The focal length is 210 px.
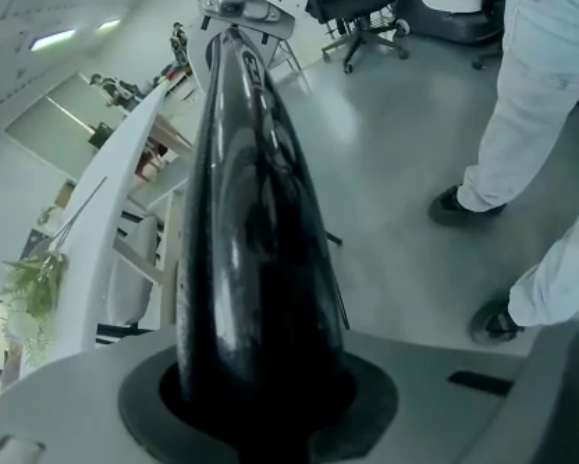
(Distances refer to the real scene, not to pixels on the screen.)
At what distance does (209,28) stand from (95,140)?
5.453 metres

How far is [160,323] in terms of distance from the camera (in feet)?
1.572

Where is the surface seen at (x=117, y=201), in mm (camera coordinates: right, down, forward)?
(-211, -34, 205)

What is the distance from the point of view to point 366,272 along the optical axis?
814 millimetres

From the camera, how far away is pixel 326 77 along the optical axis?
1.421 m

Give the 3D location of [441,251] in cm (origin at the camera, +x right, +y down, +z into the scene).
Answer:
(56.4, 8.0, 71.8)

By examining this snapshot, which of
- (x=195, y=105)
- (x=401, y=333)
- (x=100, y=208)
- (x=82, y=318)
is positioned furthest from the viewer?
(x=195, y=105)

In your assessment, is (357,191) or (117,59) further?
(117,59)

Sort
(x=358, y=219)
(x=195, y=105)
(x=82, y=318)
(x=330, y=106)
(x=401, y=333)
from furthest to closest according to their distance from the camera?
(x=195, y=105) > (x=330, y=106) > (x=358, y=219) > (x=401, y=333) > (x=82, y=318)

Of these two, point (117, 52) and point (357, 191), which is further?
point (117, 52)

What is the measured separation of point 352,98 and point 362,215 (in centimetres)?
84.2

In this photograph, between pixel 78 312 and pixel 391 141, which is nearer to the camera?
pixel 78 312

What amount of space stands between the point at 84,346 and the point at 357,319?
2.619ft

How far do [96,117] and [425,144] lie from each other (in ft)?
21.805

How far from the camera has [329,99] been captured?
1.299m

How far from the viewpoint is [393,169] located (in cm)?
92.3

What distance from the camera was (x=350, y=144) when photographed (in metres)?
1.083

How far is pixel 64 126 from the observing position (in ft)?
8.585

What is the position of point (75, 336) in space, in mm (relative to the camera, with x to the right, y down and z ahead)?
(-199, 110, 132)

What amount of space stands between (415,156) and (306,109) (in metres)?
0.849

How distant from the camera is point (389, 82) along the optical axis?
1120 mm

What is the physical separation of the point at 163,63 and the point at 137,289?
715.0 cm

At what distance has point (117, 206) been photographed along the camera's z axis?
7.96 inches
